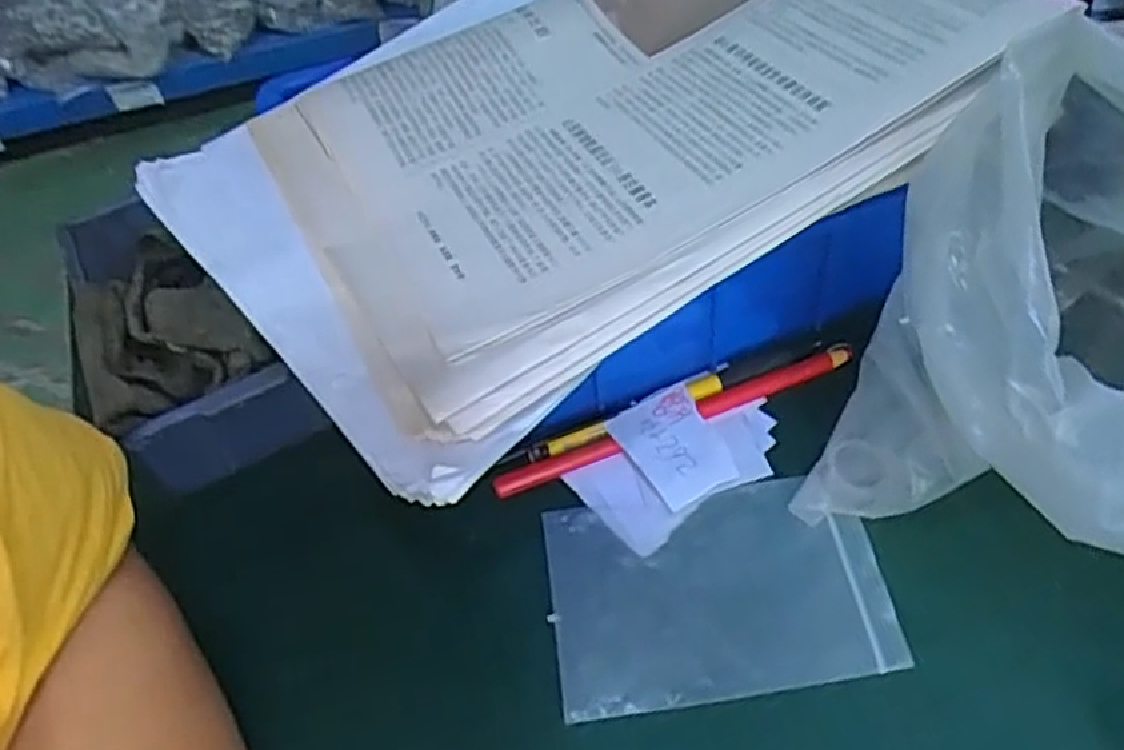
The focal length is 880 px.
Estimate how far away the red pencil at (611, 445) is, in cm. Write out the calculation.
Edges: (493, 491), (852, 352)
Real size across the view ≈ 16.5 cm
Size in the image = √((852 - 493)² + (491 - 352)²) = 385 px
Distance from the camera = focal length × real size / size in the image = 880 × 16.5 / 385 = 37.7 cm
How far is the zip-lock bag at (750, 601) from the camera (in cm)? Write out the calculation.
Edges: (547, 620), (882, 571)
Real size across the view ≈ 12.7 cm
Size in the image = √((882 - 547)² + (620 - 571)²) = 339 px
Distance from the camera = focal length × real size / size in the image = 880 × 12.7 / 339 = 33.0 cm
